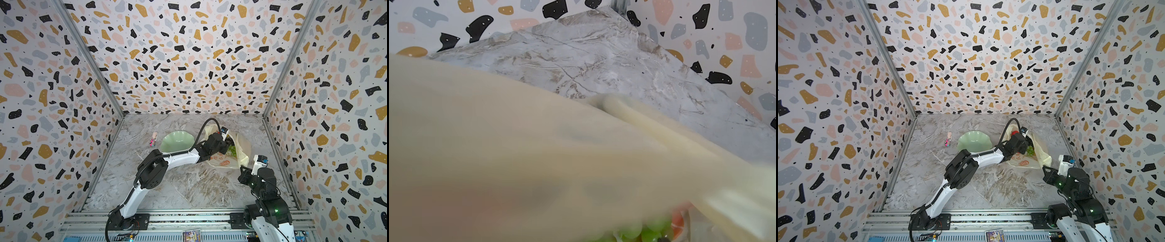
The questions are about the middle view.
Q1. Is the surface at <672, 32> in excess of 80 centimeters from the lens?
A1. Nope

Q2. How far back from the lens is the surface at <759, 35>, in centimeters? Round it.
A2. 32

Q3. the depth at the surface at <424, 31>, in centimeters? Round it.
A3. 36

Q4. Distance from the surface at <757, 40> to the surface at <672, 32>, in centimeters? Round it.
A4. 16

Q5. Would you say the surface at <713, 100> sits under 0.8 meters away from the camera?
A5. Yep

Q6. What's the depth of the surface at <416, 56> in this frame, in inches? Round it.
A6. 14

